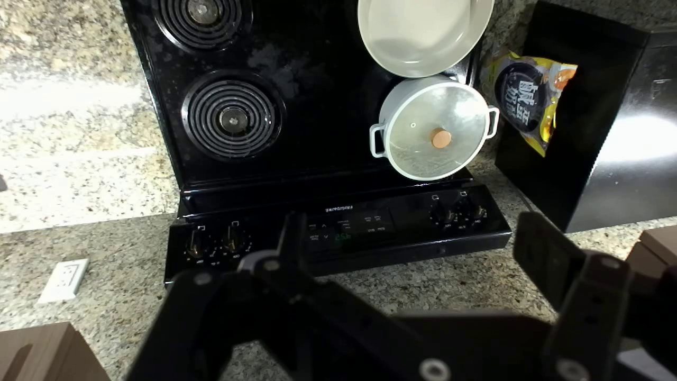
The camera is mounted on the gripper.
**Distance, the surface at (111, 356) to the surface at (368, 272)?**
0.530 meters

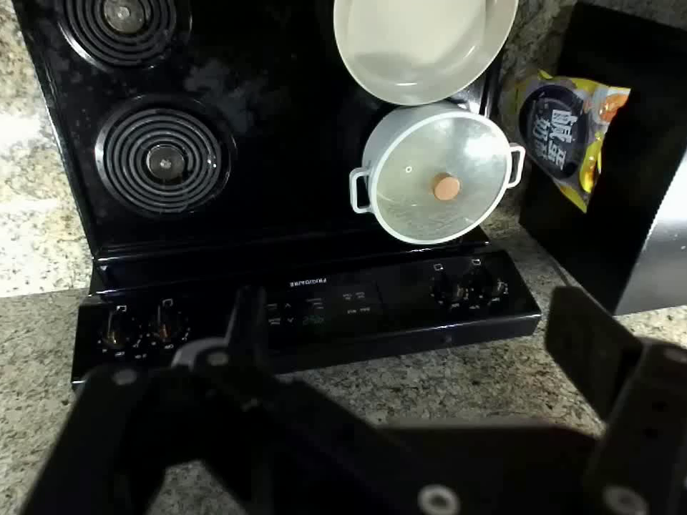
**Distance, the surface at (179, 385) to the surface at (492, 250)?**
0.975 meters

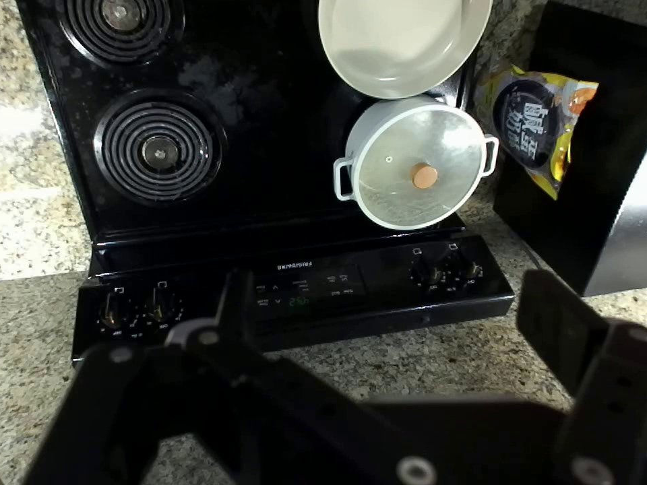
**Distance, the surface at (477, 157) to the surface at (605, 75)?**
0.228 meters

